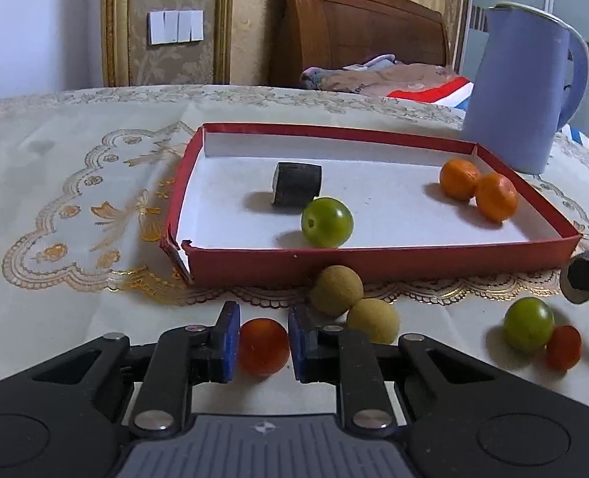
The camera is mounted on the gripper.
Q1. Please determine whether the spot at (406,24) is closer to the camera than the spot at (257,345).
A1. no

Q2. Measure how far the spot at (406,24) and the spot at (330,280) are from each other. Measure in meters.
A2. about 2.038 metres

Q3. distance camera the spot at (551,42)
Measure in meters.
A3. about 0.360 metres

Q4. What's the distance from my viewpoint to the spot at (330,86) in meters?
A4. about 1.104 metres

Q5. Is the spot at (212,141) at a shallower depth than the spot at (330,280)?
A5. no

Q6. Please give distance of the spot at (508,138) from the spot at (212,141). Measure in meters.
A6. about 0.390 metres

